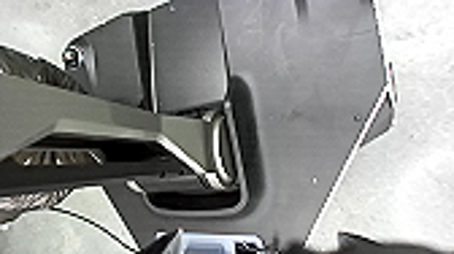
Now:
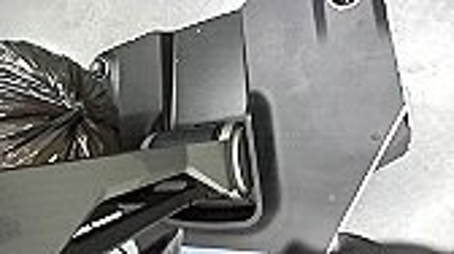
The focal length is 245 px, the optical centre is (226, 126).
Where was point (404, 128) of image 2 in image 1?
[385, 108]
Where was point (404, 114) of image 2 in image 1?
[385, 95]
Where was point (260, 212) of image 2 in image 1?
[246, 198]
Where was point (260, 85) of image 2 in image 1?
[240, 67]
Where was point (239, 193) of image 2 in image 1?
[222, 183]
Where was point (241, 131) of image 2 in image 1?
[223, 119]
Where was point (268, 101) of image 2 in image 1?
[249, 84]
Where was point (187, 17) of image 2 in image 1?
out of view
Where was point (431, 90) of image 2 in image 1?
[419, 58]
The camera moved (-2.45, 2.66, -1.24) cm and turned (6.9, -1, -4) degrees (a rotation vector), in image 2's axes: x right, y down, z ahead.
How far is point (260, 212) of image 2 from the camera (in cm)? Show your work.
Same point in image 1: (246, 198)
Lens distortion: small
With the camera's turn undone = (246, 198) rotated by (-6.9, 1, 4) degrees = (245, 233)
Shift in y = 233 - 212 = 21 px
Pixels from centre = 233 - 126 = 107 px
Depth = (focal length * move down - pixels from centre * move ahead) / shift = (245 * 2.66 - 107 * (-1.24)) / 21 = (651.7 - (-132.68)) / 21 = 784.38 / 21 = 37.4 cm
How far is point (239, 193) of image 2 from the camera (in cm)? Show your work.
Same point in image 1: (222, 183)
Lens distortion: small
With the camera's turn undone = (222, 183) rotated by (-6.9, 1, 4) degrees = (221, 215)
Shift in y = 215 - 193 = 22 px
Pixels from centre = 215 - 126 = 89 px
Depth = (focal length * move down - pixels from centre * move ahead) / shift = (245 * 2.66 - 89 * (-1.24)) / 22 = (651.7 - (-110.36)) / 22 = 762.06 / 22 = 34.6 cm
